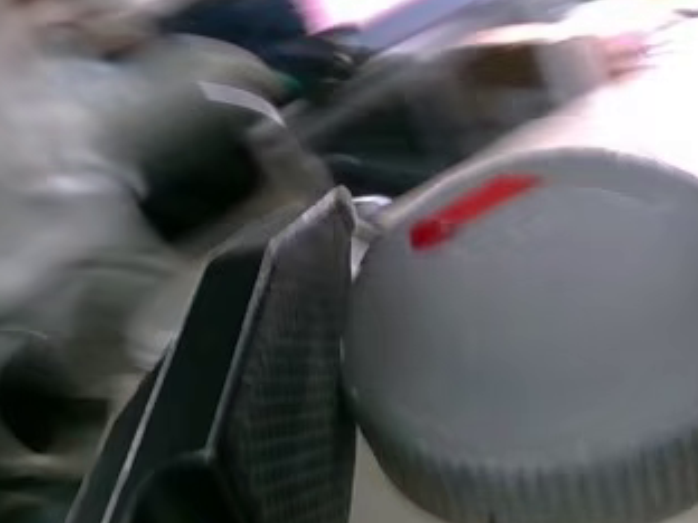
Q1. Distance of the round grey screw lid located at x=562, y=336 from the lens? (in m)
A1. about 0.084 m

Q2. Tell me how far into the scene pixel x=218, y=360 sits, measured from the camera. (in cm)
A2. about 7.2 cm

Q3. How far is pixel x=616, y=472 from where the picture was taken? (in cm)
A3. about 7.5 cm

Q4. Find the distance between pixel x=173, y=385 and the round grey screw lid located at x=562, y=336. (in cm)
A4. about 3.6 cm

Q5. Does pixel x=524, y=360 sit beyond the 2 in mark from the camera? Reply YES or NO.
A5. YES

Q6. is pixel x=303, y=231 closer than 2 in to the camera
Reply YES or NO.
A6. NO

